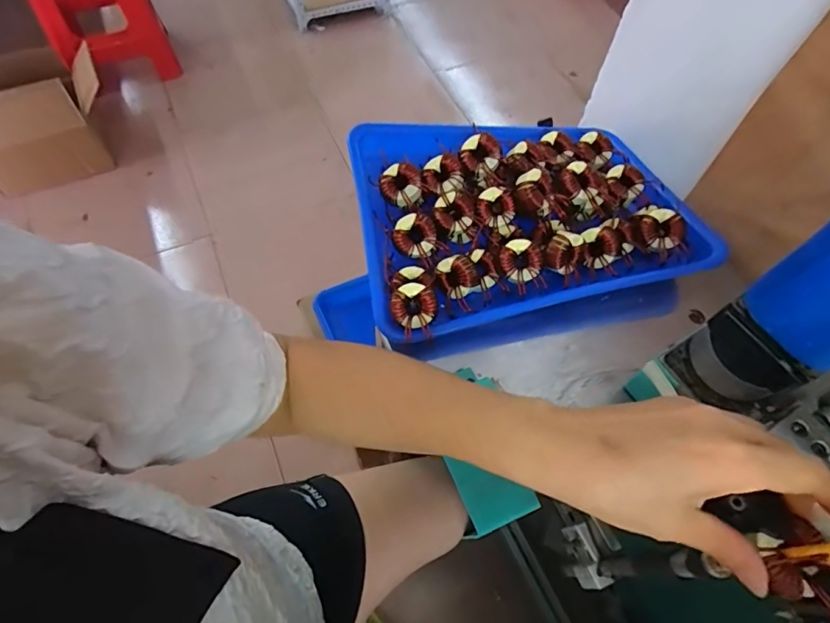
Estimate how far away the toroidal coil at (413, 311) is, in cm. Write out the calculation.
Edges: (409, 282), (409, 334)
Real size ≈ 4.4 cm
Size in the image = 334 - 282 = 52 px
Focal length ≈ 480 px
Distance = focal length · real size / size in the image = 480 · 4.4 / 52 = 40.6 cm
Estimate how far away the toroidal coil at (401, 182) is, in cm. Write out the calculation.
Edges: (402, 162), (402, 208)
Real size ≈ 4.4 cm
Size in the image = 208 - 162 = 46 px
Distance = focal length · real size / size in the image = 480 · 4.4 / 46 = 45.9 cm
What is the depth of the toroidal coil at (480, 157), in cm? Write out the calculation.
Edges: (480, 132), (480, 181)
Real size ≈ 4.8 cm
Size in the image = 181 - 132 = 49 px
Distance = focal length · real size / size in the image = 480 · 4.8 / 49 = 47.0 cm
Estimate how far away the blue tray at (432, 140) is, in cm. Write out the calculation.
Edges: (375, 326), (721, 239)
Real size ≈ 35.4 cm
Size in the image = √((721 - 375)² + (326 - 239)²) = 357 px
Distance = focal length · real size / size in the image = 480 · 35.4 / 357 = 47.6 cm
